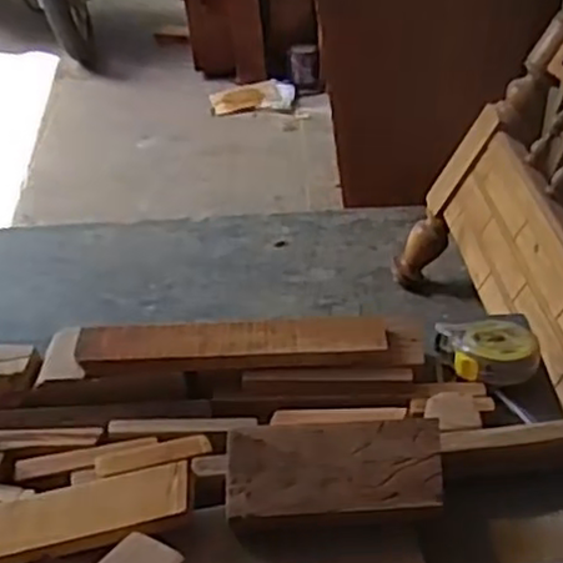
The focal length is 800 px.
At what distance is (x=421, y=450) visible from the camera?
46.0cm

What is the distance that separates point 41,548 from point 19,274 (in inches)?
50.48

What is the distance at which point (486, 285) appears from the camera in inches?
49.03

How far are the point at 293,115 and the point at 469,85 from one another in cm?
116.5

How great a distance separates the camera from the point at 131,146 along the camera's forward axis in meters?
2.588

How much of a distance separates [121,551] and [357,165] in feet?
4.920

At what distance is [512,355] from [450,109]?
119.3cm

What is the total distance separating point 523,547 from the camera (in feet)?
1.484

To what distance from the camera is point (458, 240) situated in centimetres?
137.5

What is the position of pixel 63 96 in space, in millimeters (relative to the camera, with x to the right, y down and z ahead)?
(-643, -544, 2701)

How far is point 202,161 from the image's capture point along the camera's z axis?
2595 millimetres

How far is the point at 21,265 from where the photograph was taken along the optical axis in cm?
171.4

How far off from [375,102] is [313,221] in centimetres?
28.4

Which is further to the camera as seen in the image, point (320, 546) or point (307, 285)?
point (307, 285)

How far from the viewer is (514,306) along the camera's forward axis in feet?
3.794

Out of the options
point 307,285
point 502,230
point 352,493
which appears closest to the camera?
point 352,493

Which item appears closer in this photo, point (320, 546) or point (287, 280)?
point (320, 546)

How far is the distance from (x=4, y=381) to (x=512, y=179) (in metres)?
0.924

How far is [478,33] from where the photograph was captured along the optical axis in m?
1.587

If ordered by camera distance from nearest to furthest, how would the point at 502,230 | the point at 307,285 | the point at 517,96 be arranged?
the point at 502,230, the point at 517,96, the point at 307,285

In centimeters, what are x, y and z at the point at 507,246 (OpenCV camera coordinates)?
(35.2, -5.6, 122.7)

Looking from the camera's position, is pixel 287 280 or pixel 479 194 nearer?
pixel 479 194

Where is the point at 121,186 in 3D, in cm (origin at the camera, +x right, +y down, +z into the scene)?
(-43.7, -25.6, 244.8)
